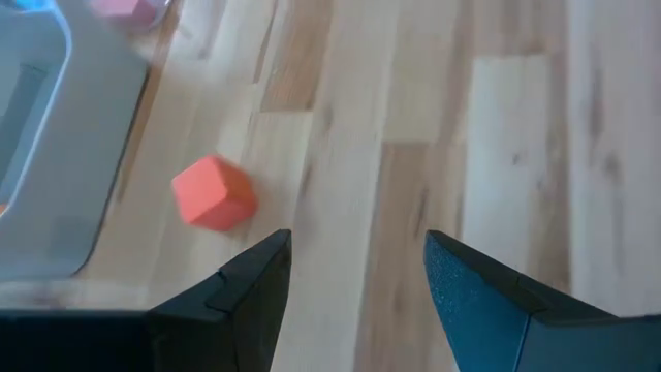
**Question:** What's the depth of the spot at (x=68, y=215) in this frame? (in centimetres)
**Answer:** 21.1 centimetres from the camera.

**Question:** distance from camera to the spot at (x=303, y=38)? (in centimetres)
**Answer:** Looks like 22.6 centimetres.

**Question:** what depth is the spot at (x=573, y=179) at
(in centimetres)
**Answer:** Roughly 15.1 centimetres from the viewpoint.

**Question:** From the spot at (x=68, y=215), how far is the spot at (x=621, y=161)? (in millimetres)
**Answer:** About 305 millimetres, straight-line.

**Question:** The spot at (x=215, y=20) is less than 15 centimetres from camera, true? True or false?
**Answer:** false

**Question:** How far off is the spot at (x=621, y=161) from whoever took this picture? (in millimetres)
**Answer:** Its depth is about 147 millimetres.

